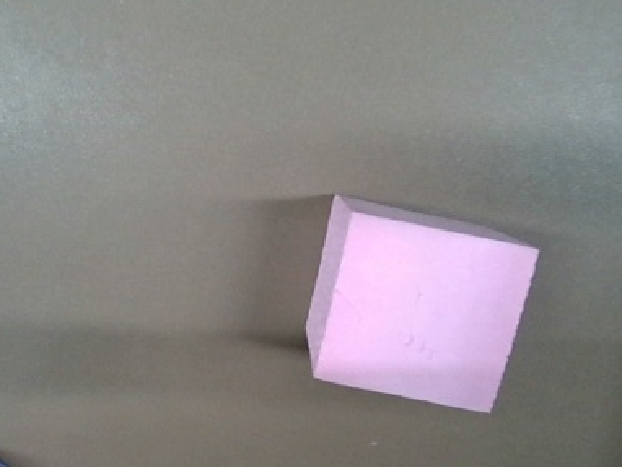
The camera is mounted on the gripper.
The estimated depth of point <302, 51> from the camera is 0.26 m.
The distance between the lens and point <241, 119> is 0.26 m.
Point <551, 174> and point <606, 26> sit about 0.06 m from each other.
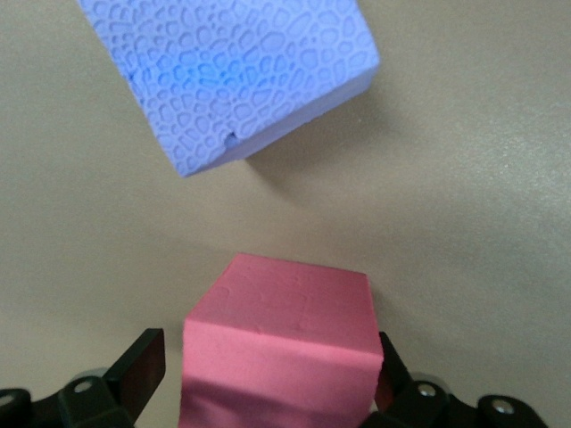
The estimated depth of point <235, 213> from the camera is 0.16 m.
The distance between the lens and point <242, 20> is 0.08 m.
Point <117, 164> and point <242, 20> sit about 0.10 m from each other.
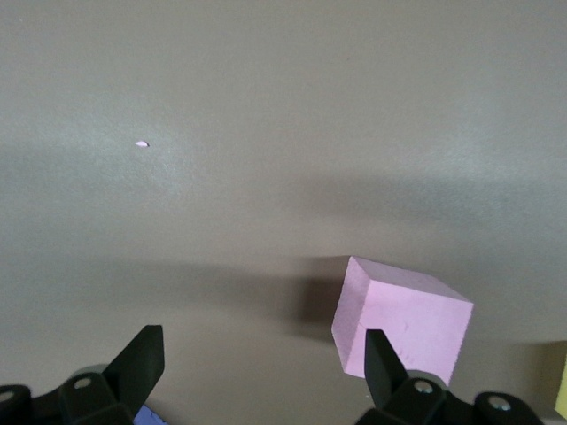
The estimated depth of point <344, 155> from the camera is 0.25 m.
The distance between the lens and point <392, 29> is 0.24 m.
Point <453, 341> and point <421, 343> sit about 0.02 m from each other.
